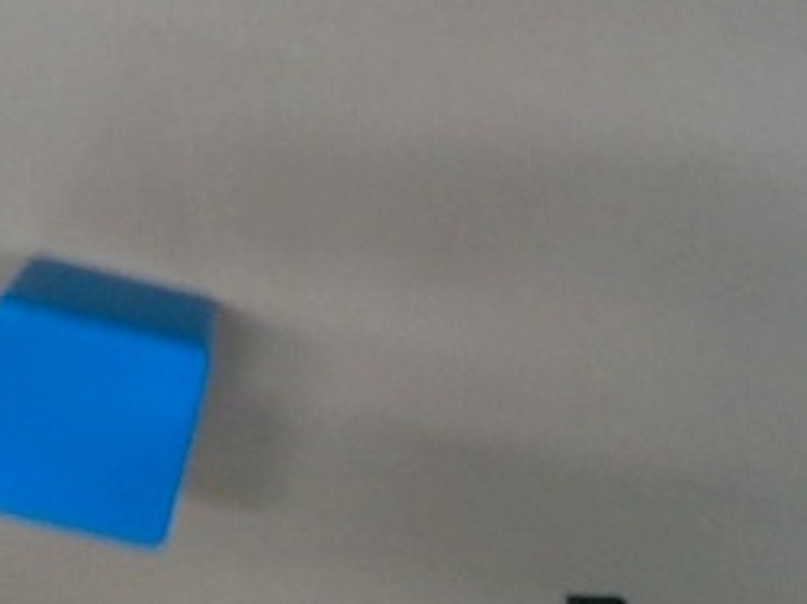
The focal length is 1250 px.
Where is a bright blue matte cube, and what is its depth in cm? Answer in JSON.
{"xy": [94, 367], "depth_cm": 28.2}
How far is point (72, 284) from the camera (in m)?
0.306
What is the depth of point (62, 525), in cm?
28.6
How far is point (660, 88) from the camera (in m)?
0.325
